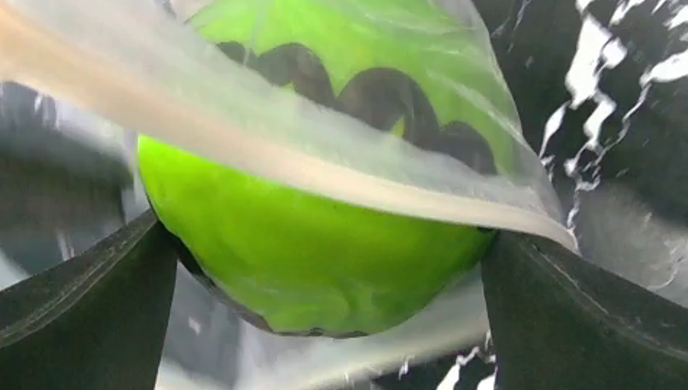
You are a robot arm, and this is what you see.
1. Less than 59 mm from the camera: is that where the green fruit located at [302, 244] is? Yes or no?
No.
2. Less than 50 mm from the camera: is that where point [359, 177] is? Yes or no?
No.
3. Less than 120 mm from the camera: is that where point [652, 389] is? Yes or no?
Yes.
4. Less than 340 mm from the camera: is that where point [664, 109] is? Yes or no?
Yes.
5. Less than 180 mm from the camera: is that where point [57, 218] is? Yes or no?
Yes.
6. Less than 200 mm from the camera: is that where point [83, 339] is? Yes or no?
Yes.
